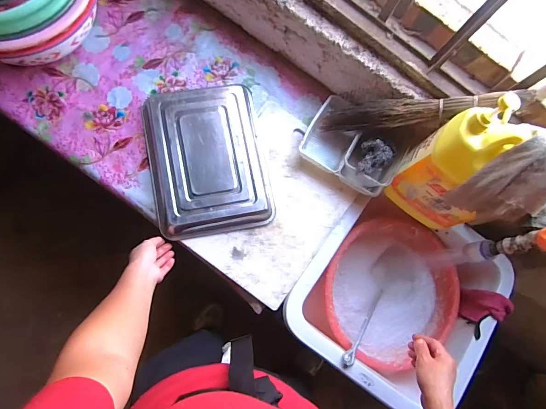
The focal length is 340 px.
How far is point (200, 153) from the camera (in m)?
0.709
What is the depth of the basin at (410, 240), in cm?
84.4
